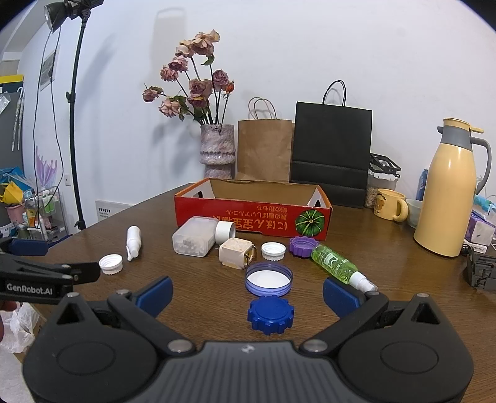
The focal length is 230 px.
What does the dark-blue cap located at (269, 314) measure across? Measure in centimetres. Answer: Approximately 5 centimeters.
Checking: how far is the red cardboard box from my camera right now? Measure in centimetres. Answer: Approximately 45 centimeters.
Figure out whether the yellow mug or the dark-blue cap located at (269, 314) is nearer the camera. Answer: The dark-blue cap.
